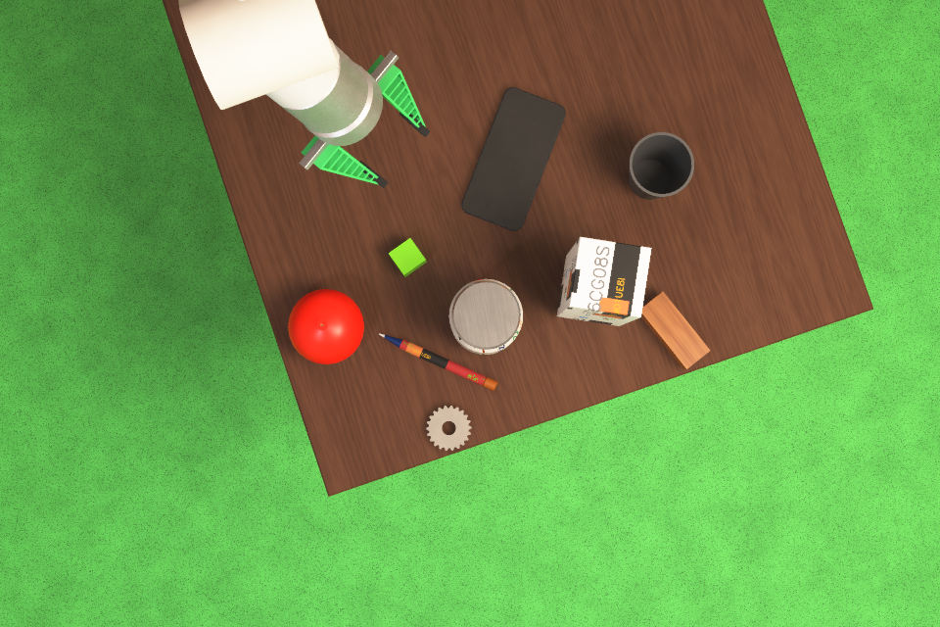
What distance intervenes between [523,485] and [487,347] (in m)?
0.789

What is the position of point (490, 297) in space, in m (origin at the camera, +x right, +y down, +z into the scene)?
(0.021, -0.017, 1.425)

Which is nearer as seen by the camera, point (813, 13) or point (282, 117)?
point (282, 117)

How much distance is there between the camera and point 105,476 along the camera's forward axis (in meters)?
2.173

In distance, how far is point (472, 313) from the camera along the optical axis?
1.424 m

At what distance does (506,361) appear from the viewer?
61.04 inches

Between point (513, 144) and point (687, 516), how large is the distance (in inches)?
33.58

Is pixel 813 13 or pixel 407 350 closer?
pixel 407 350

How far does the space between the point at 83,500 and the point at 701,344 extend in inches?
43.87

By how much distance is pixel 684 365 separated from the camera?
1524 millimetres

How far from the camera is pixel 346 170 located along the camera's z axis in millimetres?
1259

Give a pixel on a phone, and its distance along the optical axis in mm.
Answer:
[513,159], 1554 mm

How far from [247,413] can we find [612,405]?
0.580 metres

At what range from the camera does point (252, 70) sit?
3.432ft

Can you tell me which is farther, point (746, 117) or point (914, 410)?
point (914, 410)

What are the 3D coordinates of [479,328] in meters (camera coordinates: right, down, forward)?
(0.010, 0.016, 1.423)

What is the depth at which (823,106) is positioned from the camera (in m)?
2.204

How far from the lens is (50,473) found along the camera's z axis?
2.174 m

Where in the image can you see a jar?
(486, 316)
